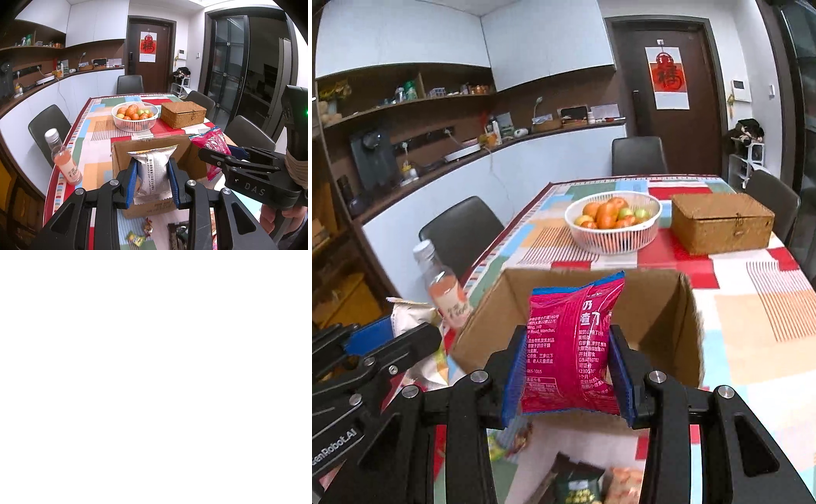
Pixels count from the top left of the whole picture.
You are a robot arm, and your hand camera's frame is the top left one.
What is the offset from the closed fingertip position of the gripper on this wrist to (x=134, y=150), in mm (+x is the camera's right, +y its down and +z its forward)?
(-46, 17, 168)

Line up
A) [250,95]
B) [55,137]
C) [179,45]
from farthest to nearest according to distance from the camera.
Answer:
1. [179,45]
2. [250,95]
3. [55,137]

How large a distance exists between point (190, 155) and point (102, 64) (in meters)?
2.056

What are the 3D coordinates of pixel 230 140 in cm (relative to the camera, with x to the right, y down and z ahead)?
(43.6, 5.5, 55.3)

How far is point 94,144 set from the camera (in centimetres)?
47.5

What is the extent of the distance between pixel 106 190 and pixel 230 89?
1.792 meters

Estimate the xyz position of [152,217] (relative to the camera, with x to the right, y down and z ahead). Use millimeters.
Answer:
(0, 229, 250)

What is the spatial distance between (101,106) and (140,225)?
2.770 ft

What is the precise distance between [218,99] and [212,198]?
1917mm

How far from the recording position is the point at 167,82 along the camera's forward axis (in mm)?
2374

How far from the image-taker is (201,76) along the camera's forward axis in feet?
5.685

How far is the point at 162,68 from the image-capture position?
2275 mm

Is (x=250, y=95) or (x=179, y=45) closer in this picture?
(x=250, y=95)

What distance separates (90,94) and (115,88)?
45.0cm

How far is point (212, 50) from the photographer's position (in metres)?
1.409

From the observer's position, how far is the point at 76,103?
1698 mm

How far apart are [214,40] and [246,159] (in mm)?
2083

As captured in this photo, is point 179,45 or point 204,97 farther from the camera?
point 179,45

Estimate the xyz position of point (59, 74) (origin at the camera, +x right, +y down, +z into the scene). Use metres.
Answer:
(-1.289, -0.790, 1.118)

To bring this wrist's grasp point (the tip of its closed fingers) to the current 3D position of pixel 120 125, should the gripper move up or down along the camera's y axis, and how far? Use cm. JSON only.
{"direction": "up", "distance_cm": 5.9}

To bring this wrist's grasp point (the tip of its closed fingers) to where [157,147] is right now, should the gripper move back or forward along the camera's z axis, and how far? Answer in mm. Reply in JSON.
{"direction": "forward", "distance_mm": 181}

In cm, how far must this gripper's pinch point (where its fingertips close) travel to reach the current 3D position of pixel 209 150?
7.2

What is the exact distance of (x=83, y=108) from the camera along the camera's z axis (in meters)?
0.811

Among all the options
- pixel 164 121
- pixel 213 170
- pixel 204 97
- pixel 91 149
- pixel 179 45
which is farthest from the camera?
pixel 179 45

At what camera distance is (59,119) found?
0.692 meters

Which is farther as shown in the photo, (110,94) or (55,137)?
(110,94)

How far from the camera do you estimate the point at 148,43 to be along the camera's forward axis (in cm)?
189.9
